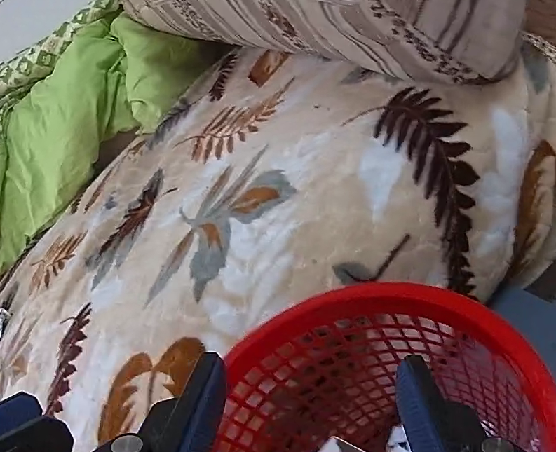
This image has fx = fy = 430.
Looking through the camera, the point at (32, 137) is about 77.2 cm away.
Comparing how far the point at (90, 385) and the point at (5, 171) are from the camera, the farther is the point at (5, 171).
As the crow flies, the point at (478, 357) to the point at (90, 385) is 29.3 cm.
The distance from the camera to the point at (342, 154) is 33.8 cm.
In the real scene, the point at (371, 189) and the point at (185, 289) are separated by 16.2 cm, point to point.
